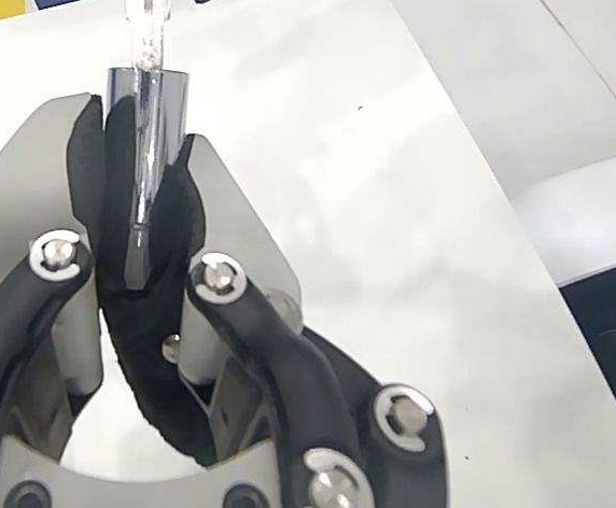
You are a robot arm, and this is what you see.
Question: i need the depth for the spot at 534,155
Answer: I'd say 48.1 in.

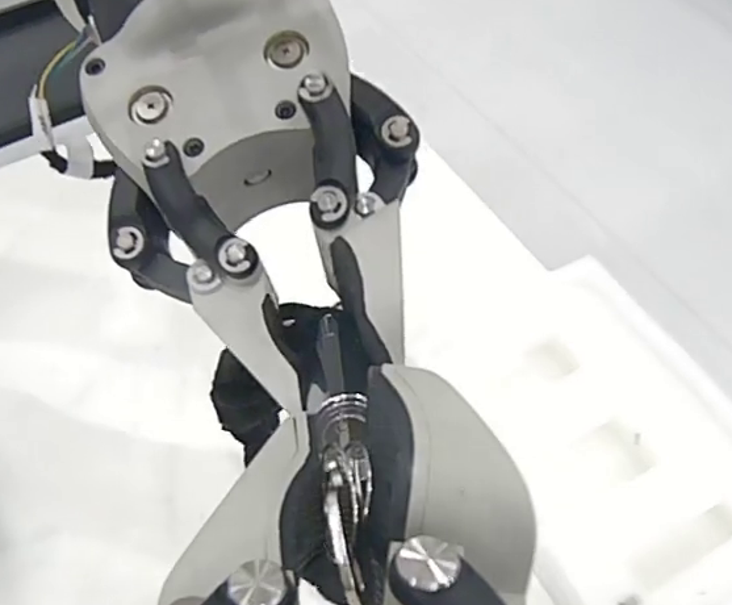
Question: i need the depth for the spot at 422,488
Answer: I'd say 3.8 in.

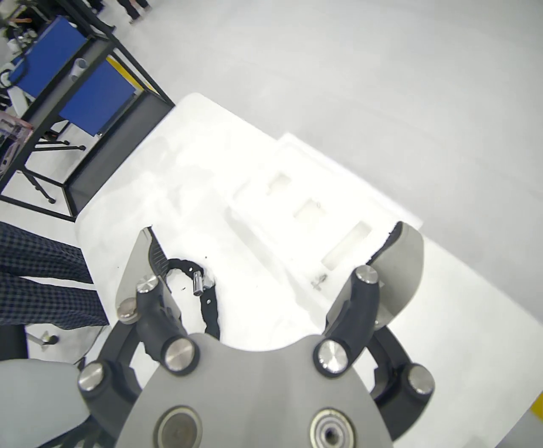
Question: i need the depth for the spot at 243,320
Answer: I'd say 15.0 in.

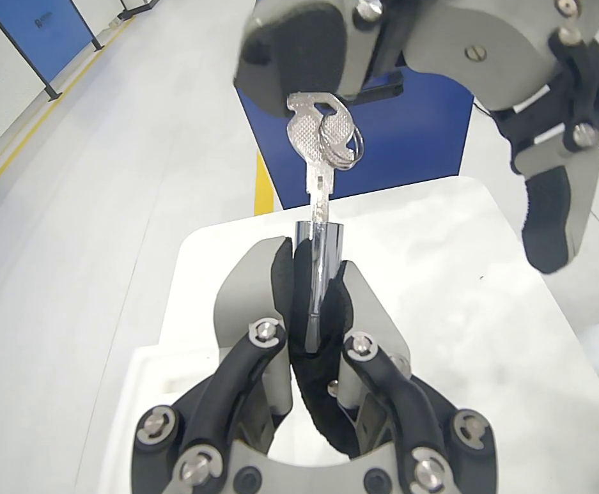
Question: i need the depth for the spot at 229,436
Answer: I'd say 2.7 in.

